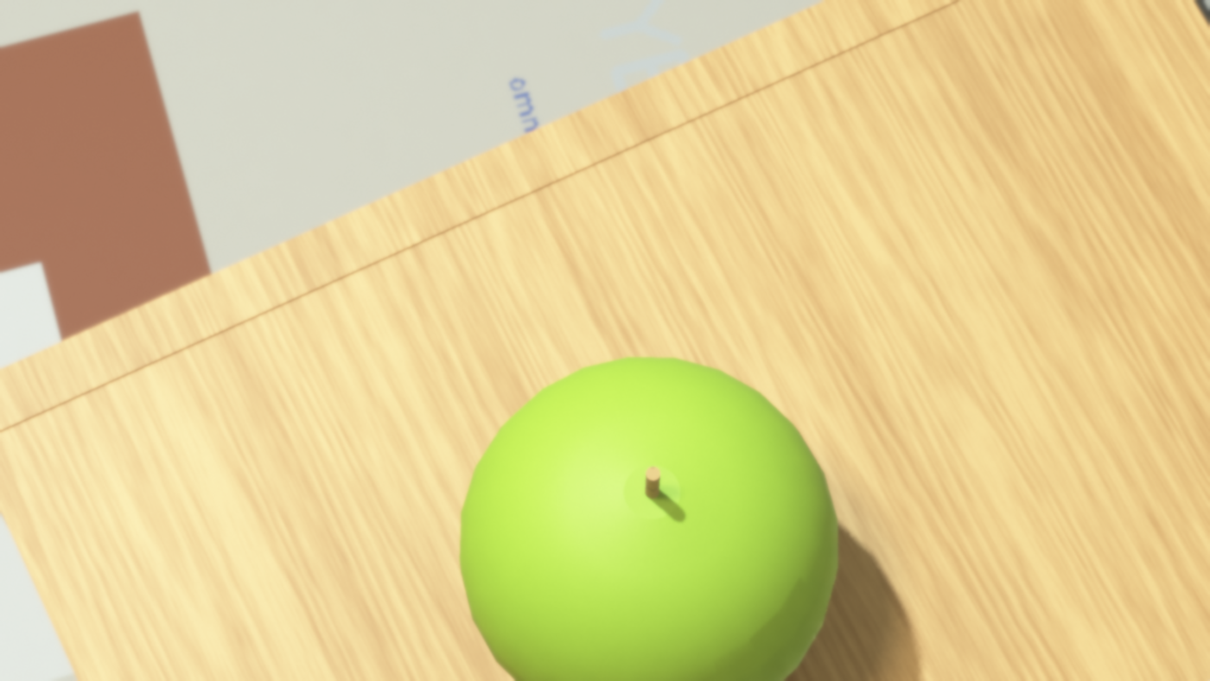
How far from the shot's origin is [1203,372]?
0.698 meters

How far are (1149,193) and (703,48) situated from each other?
0.536 meters

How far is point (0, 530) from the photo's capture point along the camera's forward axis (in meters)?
1.176

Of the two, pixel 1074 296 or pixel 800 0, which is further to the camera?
pixel 800 0

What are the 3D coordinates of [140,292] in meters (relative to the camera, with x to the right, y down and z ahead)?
(-0.154, -0.016, 1.205)

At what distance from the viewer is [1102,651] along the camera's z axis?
67.9cm

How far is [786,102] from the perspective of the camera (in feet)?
2.354

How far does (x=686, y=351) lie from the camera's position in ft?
2.293

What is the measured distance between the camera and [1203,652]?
2.227 ft

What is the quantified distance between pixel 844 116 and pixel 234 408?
133 millimetres

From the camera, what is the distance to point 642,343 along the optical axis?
2.295 feet

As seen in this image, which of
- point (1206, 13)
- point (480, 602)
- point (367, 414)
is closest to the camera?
point (480, 602)

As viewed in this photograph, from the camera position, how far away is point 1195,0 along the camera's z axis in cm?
122.7

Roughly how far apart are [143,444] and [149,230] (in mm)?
528

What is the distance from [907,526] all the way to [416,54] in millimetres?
578

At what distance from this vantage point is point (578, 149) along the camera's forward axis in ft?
2.340

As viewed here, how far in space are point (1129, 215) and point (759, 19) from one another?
54.1cm

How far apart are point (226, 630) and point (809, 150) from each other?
0.148m

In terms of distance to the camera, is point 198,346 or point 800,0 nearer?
point 198,346

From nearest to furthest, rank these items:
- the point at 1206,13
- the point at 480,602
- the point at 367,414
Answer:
the point at 480,602
the point at 367,414
the point at 1206,13

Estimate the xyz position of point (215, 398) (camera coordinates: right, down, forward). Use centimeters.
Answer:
(-7.5, 1.1, 69.5)

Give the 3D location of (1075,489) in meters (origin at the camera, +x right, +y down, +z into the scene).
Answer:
(0.090, 0.028, 0.690)

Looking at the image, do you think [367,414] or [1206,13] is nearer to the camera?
[367,414]
